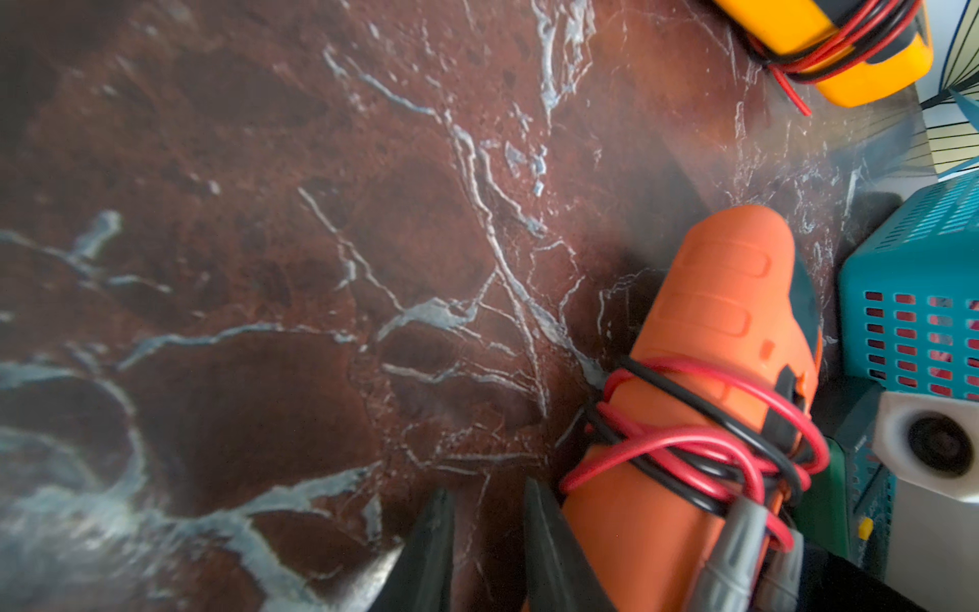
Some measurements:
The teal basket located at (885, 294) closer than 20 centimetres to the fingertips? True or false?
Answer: false
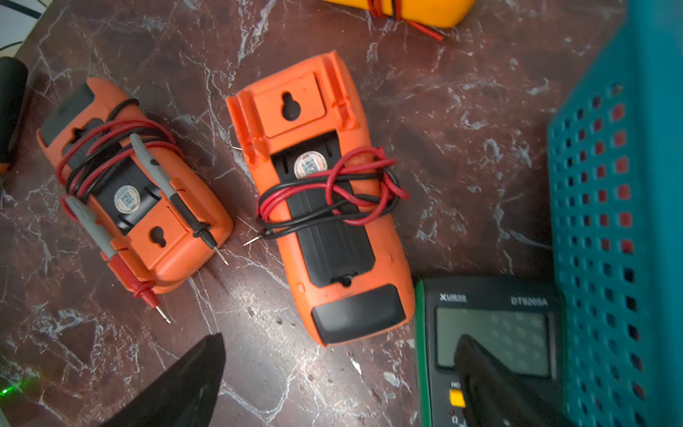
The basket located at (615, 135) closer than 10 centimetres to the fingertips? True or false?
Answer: false
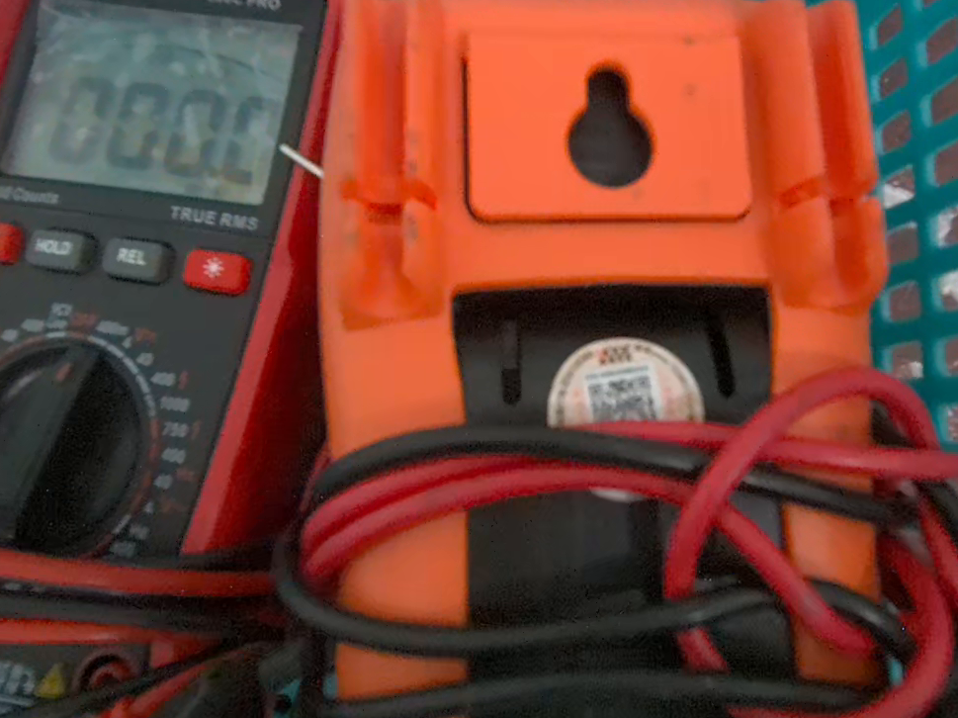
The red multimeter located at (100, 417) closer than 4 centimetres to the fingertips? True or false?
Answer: false
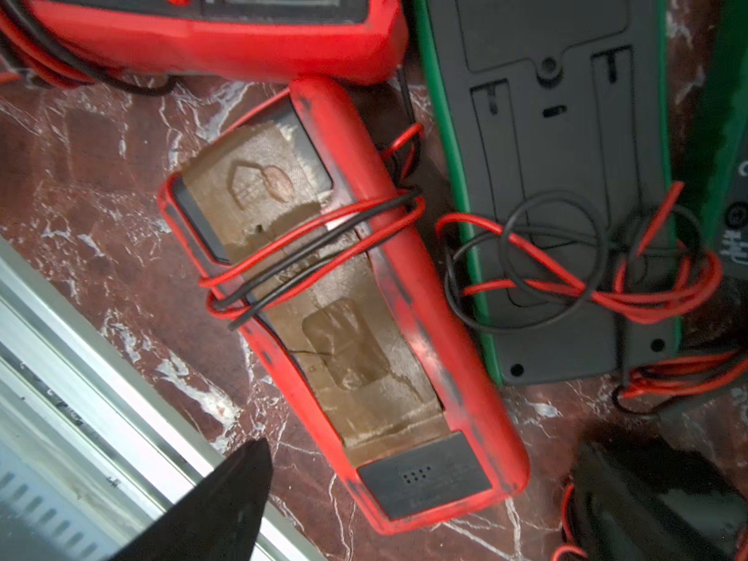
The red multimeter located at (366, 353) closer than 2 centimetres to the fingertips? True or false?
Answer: false
